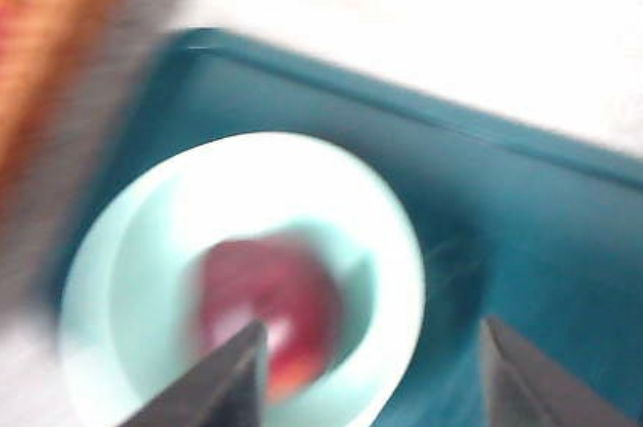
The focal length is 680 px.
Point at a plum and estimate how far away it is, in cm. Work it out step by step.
Pixel: (269, 279)
Edges: (201, 261), (332, 355)
Size in pixels = sqrt((332 - 201)**2 + (355 - 261)**2) = 161 px
Physical size ~ 5.7 cm
Distance = focal length * physical size / size in pixels = 680 * 5.7 / 161 = 24.1 cm
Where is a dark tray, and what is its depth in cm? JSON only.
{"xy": [598, 249], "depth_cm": 26.9}
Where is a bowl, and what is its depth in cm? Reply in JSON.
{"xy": [258, 183], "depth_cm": 27.6}
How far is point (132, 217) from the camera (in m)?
0.25
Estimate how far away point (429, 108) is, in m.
0.30
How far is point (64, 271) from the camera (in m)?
0.31
